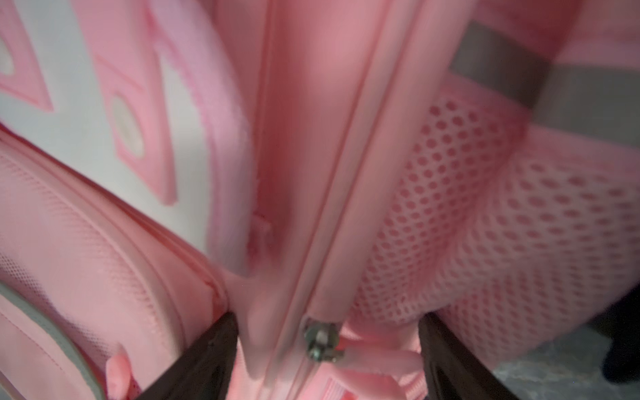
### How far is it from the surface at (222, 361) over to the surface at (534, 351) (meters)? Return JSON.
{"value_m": 0.115}

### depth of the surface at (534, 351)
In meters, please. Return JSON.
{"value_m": 0.081}

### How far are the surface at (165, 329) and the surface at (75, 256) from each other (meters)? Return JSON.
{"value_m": 0.051}

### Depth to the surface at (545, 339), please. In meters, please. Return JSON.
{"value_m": 0.074}

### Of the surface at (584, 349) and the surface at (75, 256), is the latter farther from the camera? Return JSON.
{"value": true}

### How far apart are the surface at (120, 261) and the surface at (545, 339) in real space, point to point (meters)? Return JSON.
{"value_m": 0.150}

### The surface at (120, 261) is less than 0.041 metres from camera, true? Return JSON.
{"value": false}

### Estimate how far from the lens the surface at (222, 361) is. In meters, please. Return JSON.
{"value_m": 0.089}

